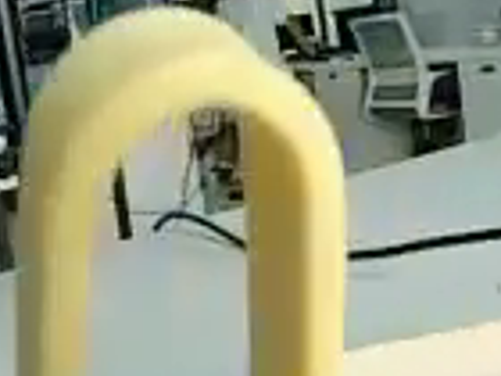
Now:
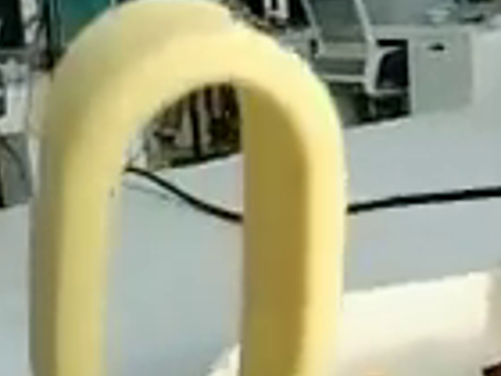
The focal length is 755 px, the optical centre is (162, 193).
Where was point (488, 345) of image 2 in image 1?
out of view
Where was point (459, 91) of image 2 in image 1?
out of view
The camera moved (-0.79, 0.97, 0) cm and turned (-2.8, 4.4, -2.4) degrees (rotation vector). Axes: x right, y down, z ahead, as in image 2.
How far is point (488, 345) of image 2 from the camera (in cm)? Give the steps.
In image 1: out of view, so can't triangulate
Estimated depth ≈ 32.5 cm
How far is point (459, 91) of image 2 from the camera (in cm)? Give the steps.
In image 1: out of view, so can't triangulate
Estimated depth ≈ 321.7 cm
